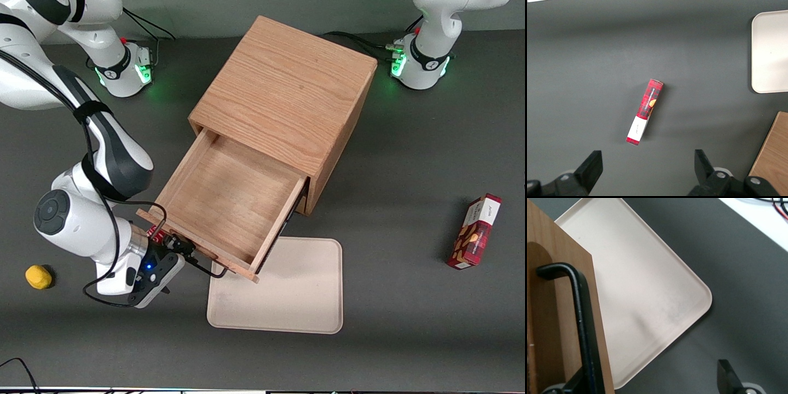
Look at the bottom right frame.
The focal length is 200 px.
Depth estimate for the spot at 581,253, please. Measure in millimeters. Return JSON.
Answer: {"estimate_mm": 240}
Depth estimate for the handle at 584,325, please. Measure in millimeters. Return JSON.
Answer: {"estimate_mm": 130}
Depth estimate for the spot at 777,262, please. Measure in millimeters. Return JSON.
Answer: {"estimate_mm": 370}
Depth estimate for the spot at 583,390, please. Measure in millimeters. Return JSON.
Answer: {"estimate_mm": 117}
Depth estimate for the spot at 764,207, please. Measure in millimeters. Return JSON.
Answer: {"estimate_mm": 400}
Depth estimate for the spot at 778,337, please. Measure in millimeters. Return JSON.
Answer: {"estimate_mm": 344}
